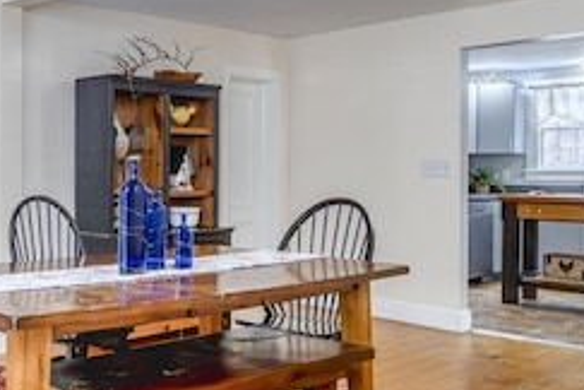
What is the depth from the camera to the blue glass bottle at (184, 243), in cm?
301.6
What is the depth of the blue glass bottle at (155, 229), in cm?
297.1
